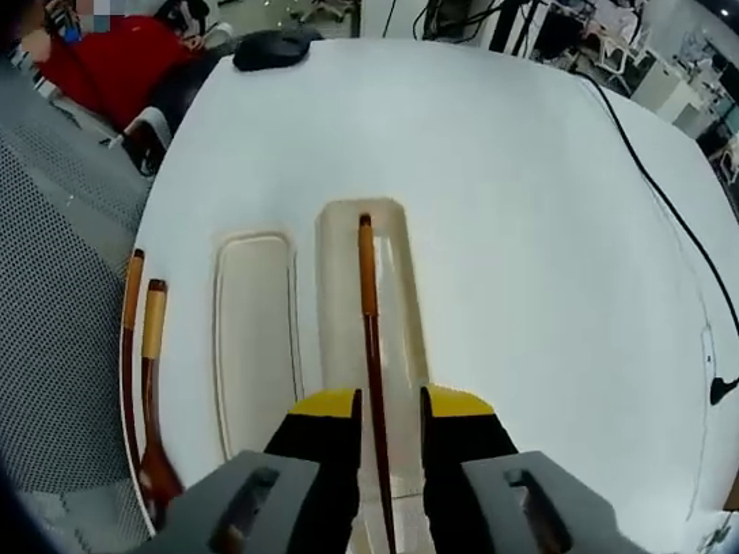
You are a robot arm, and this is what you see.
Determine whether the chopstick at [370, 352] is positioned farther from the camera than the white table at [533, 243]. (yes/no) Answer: no
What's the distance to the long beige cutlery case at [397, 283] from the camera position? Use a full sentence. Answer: The long beige cutlery case at [397, 283] lies at roughly 16.6 cm from the camera.
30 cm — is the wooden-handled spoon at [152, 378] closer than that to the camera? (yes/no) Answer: yes
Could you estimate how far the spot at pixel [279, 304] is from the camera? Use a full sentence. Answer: The spot at pixel [279, 304] is at a depth of 16.7 cm.
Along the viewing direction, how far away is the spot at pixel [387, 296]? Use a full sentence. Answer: The camera is separated from the spot at pixel [387, 296] by 16.4 cm.
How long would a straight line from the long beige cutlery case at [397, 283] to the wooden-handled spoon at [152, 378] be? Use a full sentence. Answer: The segment joining the long beige cutlery case at [397, 283] and the wooden-handled spoon at [152, 378] has a length of 17.5 cm.
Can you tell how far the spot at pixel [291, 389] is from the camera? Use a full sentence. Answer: Measured from the camera, the spot at pixel [291, 389] is 15.0 cm away.
